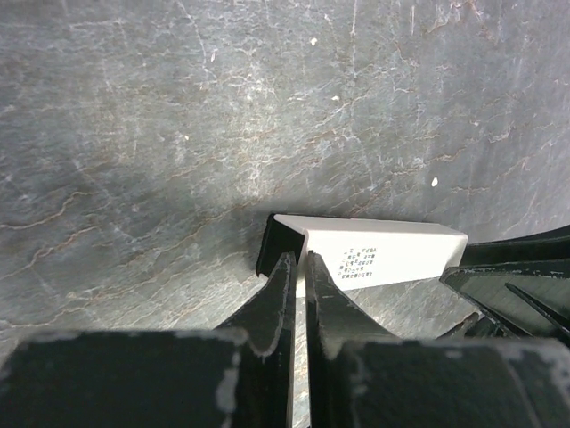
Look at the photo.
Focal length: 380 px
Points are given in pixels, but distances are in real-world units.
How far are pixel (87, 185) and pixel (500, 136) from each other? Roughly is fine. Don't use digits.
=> eleven inches
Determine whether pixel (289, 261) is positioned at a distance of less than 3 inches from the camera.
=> nope
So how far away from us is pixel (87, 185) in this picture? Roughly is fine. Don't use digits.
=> five inches
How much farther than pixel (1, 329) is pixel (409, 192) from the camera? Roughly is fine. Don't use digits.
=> five inches
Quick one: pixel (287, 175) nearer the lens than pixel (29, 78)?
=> nope
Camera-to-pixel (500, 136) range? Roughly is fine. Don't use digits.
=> eleven inches
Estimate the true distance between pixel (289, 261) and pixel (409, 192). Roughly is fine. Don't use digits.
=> five inches
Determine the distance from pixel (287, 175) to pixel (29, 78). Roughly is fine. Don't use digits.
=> four inches
